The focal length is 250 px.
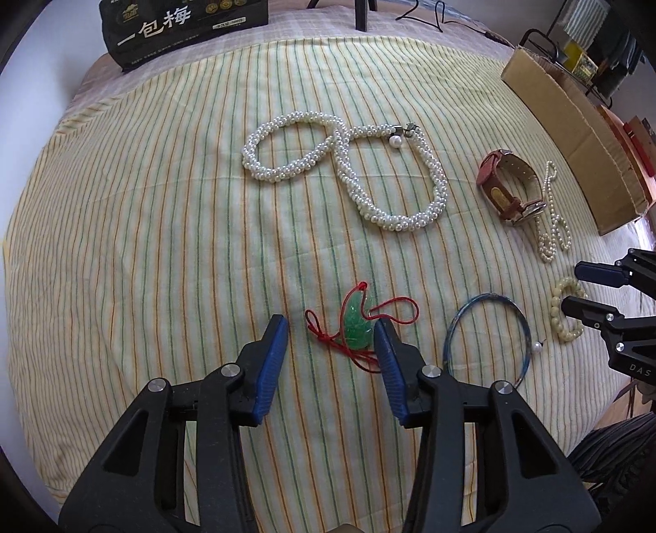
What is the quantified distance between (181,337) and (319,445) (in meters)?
0.088

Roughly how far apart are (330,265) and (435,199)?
7.5cm

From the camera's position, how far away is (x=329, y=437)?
4.00 inches

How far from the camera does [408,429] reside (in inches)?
4.11

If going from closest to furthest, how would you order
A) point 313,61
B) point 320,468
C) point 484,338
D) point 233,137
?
point 320,468 < point 484,338 < point 233,137 < point 313,61

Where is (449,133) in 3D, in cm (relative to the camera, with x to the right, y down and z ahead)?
(9.4, -9.7, 16.3)

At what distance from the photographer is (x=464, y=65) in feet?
0.700

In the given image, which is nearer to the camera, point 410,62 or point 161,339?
point 161,339

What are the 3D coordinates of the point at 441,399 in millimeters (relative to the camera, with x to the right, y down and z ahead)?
(33, 41, 60)

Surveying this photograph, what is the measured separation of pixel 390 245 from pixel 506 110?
231 mm

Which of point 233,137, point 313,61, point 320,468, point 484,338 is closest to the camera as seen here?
point 320,468

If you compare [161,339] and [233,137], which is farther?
[233,137]

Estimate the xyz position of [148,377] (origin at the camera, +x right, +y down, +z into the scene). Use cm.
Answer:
(-9.7, 6.4, 9.9)

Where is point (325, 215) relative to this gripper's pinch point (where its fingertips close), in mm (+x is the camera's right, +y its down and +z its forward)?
(-2, -58, 4)

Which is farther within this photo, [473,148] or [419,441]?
[473,148]

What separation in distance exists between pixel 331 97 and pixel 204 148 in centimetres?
10.1

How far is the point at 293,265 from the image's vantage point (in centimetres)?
12.5

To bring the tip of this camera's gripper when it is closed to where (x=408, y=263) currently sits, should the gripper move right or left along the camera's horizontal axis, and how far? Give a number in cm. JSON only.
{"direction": "right", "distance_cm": 4.3}

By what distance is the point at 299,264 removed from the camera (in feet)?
0.412

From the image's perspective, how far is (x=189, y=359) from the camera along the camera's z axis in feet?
0.349

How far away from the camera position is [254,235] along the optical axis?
0.128m

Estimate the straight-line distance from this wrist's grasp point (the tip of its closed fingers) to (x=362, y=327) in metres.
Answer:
0.020

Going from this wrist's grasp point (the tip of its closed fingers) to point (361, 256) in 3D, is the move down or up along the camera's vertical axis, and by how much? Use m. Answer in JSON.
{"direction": "up", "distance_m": 0.036}

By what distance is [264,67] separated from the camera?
17.7 cm

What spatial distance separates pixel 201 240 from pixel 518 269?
19.6cm

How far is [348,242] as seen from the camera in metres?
0.131

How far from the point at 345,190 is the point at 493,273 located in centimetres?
10.4
